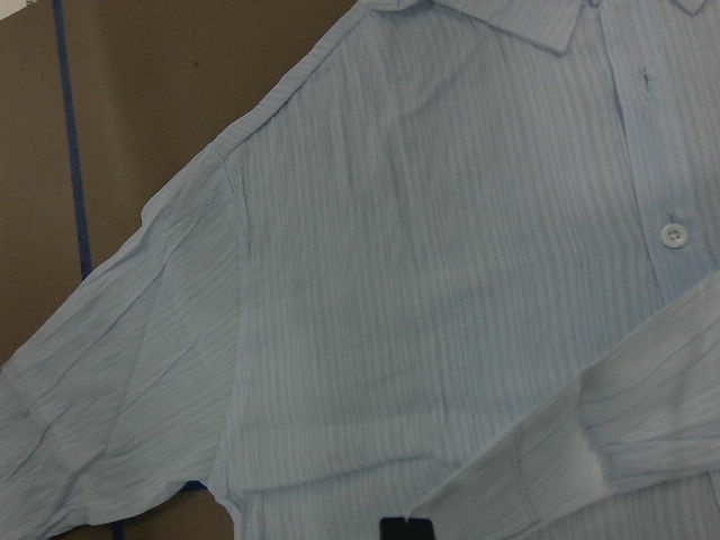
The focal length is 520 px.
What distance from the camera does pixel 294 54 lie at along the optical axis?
13.60 inches

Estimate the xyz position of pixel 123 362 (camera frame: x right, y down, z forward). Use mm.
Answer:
(-168, 67, 367)

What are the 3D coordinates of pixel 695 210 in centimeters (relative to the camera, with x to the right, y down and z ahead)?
(16.6, -2.9, 25.8)

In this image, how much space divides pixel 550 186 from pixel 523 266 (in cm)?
4.6

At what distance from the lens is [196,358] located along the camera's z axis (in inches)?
13.66

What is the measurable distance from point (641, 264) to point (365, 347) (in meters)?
0.155

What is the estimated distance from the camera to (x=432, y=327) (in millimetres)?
296

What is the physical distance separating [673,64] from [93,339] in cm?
40.3

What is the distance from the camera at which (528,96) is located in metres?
0.292

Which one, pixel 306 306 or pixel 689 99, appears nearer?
pixel 689 99

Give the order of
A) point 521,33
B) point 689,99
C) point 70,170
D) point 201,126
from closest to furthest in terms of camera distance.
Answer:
point 689,99 < point 521,33 < point 201,126 < point 70,170

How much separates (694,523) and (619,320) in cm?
9.9

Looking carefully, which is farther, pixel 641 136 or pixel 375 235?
pixel 375 235

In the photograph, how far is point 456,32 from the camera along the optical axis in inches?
12.19

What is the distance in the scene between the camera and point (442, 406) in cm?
28.8

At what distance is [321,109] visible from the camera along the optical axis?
13.18 inches

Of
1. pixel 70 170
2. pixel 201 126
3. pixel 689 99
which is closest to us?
pixel 689 99

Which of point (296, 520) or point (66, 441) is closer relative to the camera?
point (296, 520)

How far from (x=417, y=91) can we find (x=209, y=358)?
0.707 ft

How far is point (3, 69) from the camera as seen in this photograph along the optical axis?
0.438 m

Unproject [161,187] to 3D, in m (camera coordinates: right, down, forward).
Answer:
(-0.143, -0.058, 0.371)

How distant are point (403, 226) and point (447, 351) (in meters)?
0.077

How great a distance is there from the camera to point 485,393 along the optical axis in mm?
281
